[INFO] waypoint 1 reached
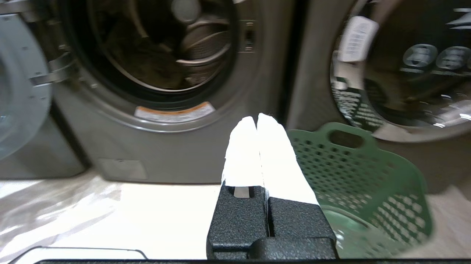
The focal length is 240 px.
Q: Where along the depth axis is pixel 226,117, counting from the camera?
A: Roughly 70.4 centimeters.
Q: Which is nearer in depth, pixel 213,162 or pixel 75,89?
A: Pixel 75,89.
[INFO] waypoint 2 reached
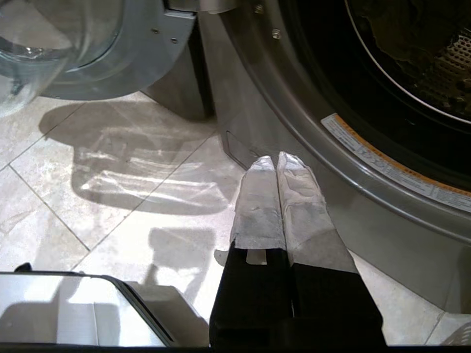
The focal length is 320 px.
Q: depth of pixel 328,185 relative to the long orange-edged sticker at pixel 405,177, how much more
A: Roughly 9.4 centimeters.
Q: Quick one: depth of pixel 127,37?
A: Roughly 37.5 centimeters.
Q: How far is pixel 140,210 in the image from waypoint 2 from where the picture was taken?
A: Roughly 77.5 centimeters.
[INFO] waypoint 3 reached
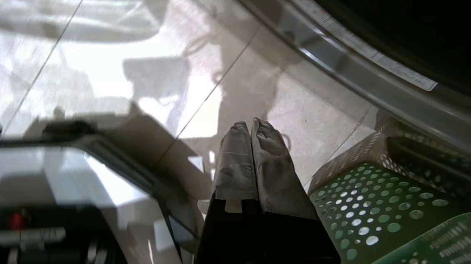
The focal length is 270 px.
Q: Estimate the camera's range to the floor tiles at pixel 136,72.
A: Roughly 61.0 centimeters.
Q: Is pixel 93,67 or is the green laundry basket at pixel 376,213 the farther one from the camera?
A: Pixel 93,67.
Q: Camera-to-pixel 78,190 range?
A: Roughly 40.4 centimeters.
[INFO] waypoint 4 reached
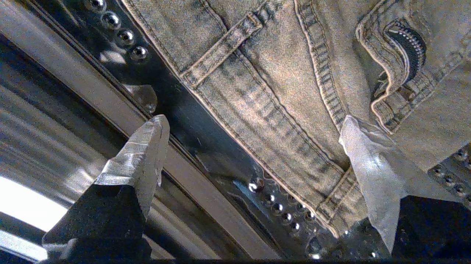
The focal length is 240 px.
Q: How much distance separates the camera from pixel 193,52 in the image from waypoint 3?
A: Roughly 60.5 centimeters.
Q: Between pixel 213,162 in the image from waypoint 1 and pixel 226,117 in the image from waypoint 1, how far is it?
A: Roughly 21.3 centimeters.
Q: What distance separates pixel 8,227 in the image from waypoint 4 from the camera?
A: Roughly 17.0 centimeters.
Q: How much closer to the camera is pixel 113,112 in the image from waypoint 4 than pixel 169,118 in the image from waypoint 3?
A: 45.2 centimeters.
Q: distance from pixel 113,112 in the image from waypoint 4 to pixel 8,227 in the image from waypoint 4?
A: Roughly 11.0 centimeters.
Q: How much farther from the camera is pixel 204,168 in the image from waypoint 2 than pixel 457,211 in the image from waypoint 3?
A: 41.8 centimeters.
